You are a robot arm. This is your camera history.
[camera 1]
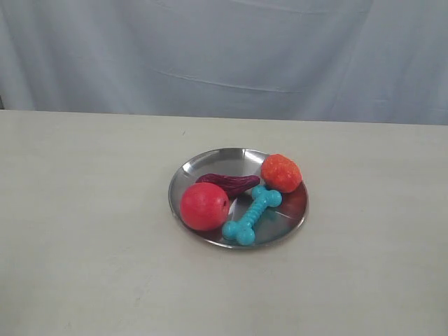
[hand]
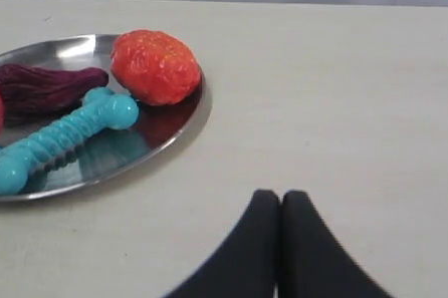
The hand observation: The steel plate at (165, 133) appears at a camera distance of 44 centimetres.
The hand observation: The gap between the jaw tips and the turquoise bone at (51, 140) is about 34 centimetres.
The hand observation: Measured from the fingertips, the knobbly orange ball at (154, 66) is 37 centimetres away.
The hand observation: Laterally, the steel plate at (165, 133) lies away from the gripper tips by 9 centimetres to the left.
